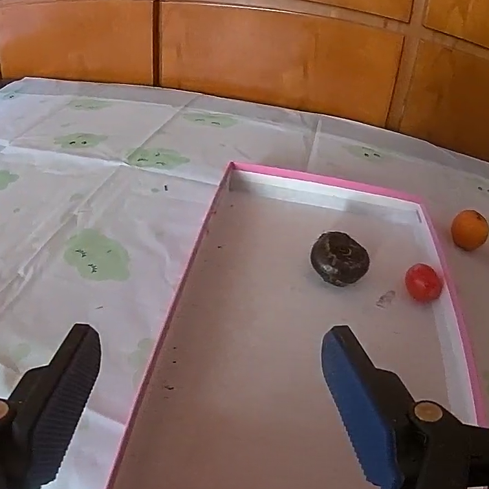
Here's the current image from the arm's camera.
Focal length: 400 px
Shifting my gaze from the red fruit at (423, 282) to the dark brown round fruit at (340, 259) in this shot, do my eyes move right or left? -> left
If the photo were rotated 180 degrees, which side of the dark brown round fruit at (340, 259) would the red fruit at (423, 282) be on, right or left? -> left
